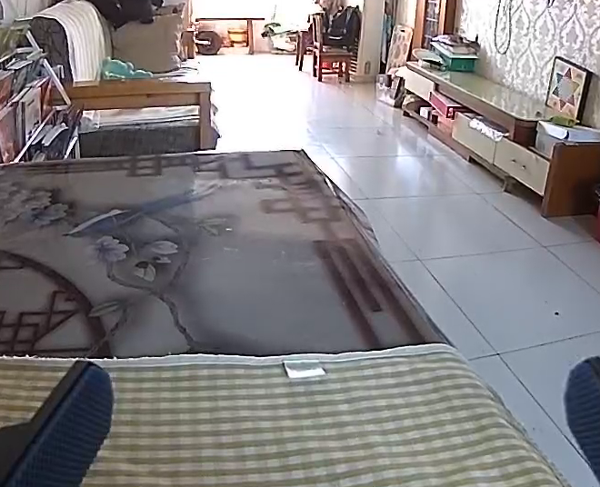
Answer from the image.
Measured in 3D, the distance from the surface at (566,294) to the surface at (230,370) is 1.78 m.
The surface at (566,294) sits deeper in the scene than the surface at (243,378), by 1.48 m.
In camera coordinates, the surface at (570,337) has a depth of 1.60 m.
